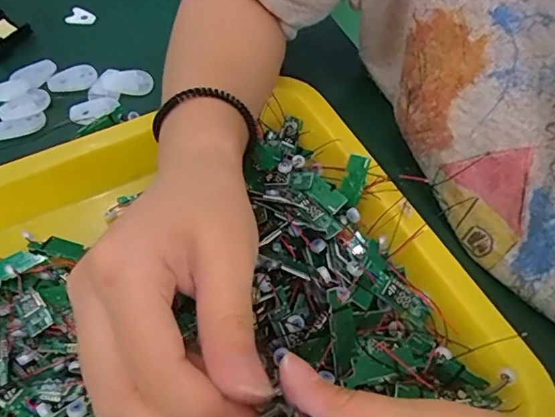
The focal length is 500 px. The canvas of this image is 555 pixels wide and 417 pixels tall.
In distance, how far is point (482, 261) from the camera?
11.69 inches

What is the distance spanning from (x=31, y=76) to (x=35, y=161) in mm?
108

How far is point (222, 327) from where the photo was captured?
15.7 centimetres

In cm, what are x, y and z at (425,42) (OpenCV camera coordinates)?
(7.2, -8.2, 25.2)

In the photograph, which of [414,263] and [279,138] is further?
[279,138]

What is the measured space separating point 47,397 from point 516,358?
0.22 meters

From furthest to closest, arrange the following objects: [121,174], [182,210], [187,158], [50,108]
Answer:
1. [50,108]
2. [121,174]
3. [187,158]
4. [182,210]

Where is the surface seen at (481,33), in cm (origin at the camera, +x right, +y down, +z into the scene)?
(9.1, -7.8, 23.1)

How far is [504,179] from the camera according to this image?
0.26 metres

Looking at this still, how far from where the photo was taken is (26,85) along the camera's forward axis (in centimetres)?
34.8

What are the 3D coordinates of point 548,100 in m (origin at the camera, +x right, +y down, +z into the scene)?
(0.114, -0.046, 0.221)

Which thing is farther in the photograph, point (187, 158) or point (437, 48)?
point (437, 48)

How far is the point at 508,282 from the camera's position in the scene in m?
0.29

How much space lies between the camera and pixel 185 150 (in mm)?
209

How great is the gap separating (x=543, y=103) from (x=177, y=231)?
0.550 feet

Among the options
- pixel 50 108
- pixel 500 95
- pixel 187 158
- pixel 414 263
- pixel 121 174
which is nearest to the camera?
pixel 187 158

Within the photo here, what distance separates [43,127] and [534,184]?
301 millimetres

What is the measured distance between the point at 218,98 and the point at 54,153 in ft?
0.40

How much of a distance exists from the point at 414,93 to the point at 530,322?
139mm

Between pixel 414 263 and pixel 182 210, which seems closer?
pixel 182 210

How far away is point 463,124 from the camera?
25.8 centimetres

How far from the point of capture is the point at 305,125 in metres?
0.33

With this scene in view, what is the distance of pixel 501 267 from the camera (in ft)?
0.94
